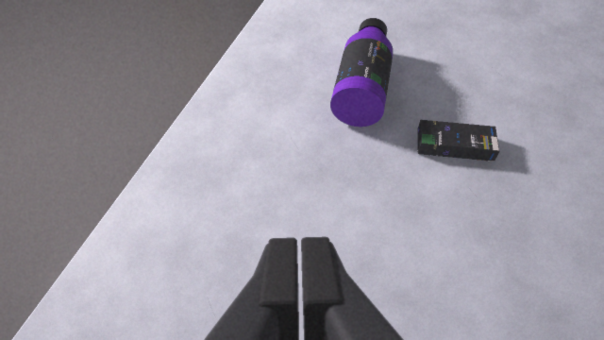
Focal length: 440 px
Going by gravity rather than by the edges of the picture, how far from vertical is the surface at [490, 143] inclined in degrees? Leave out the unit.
90

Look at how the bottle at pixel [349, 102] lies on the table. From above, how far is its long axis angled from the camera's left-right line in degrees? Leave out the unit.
77

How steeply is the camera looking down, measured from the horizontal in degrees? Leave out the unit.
53

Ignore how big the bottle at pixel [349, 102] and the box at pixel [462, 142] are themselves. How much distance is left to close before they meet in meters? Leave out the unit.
0.035

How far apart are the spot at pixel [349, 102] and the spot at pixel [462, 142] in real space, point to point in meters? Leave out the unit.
0.106

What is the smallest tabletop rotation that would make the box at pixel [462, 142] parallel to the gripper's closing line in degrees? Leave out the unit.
10

